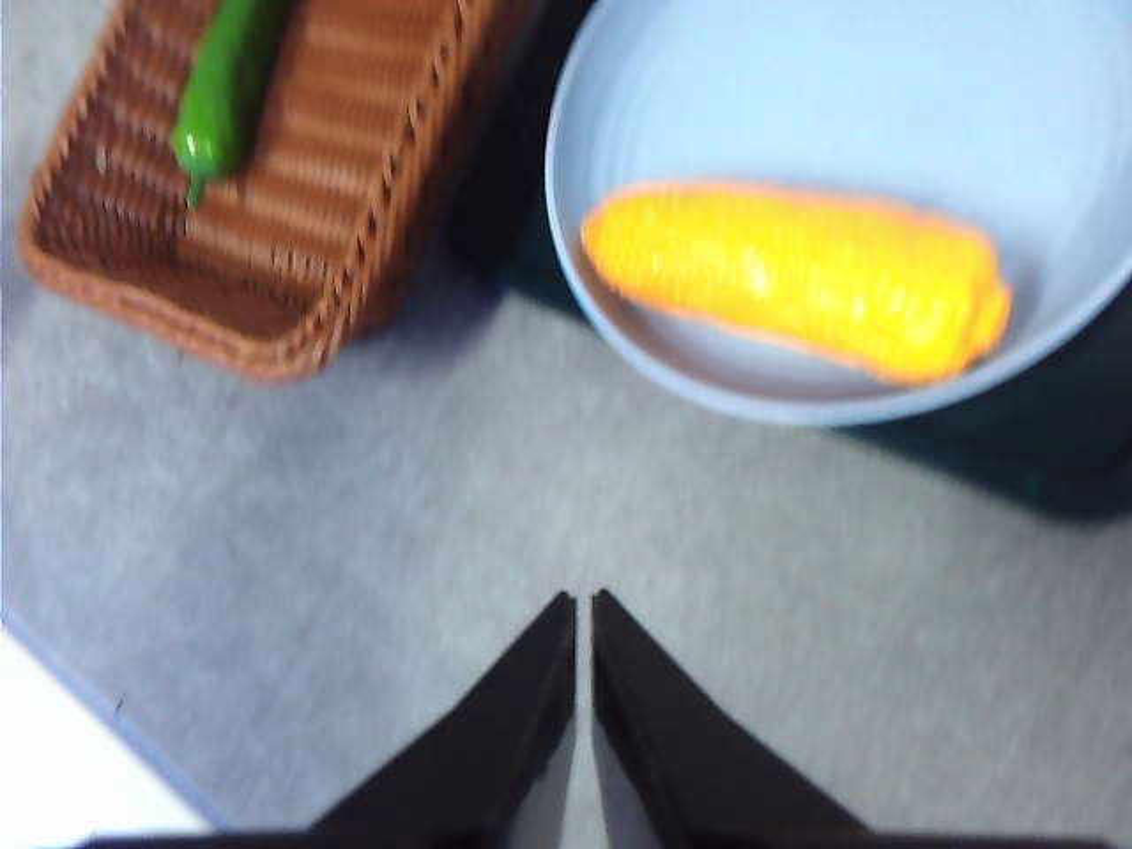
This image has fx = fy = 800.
The light blue plate at column 980, row 110 lands on which side, left or right, if the image is flipped side-to-side? Left.
Flicking between left and right images of a stereo camera here, which would appear to jump less: the green pepper at column 214, row 133 or the corn? The green pepper.
As a shutter curtain closes across the frame starting from the left, which is hidden last, the corn or the green pepper at column 214, row 133? The corn.
Would the green pepper at column 214, row 133 need a longer hook than the corn to pull it in to the camera? Yes.
Is the green pepper at column 214, row 133's pixel column index in the image higher than the corn's? No.
Would a gripper entering from the right border of the photo reach the light blue plate at column 980, row 110 sooner than one entering from the left border? Yes.
